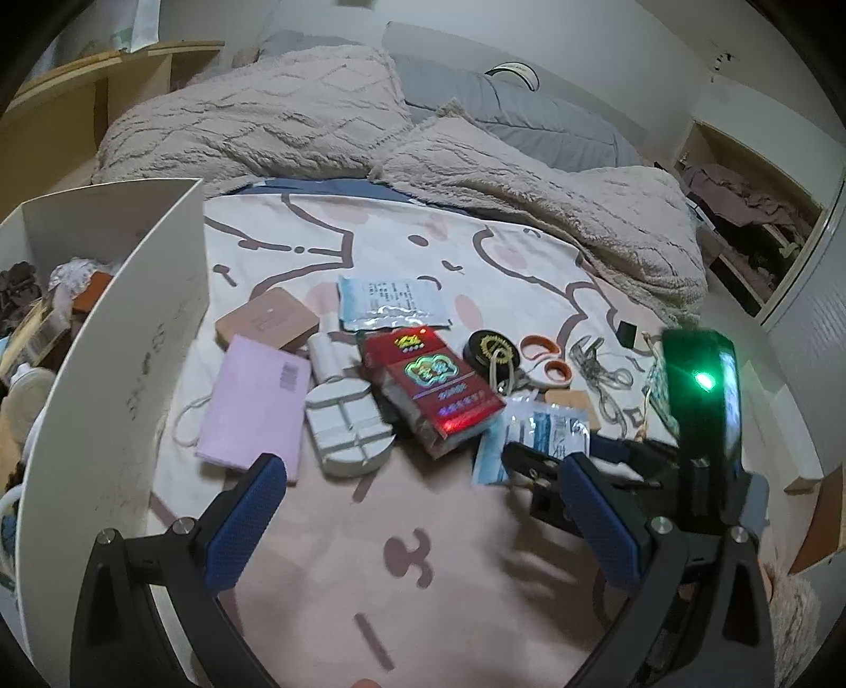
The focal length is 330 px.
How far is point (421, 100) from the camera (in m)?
0.60
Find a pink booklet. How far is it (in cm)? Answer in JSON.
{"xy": [254, 403], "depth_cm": 18.8}
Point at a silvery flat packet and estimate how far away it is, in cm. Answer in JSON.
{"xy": [392, 305], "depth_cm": 28.6}
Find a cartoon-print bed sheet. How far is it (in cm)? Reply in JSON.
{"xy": [402, 593], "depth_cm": 15.0}
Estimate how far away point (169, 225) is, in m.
0.14
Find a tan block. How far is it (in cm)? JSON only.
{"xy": [267, 320], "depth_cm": 24.1}
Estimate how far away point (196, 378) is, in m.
0.20
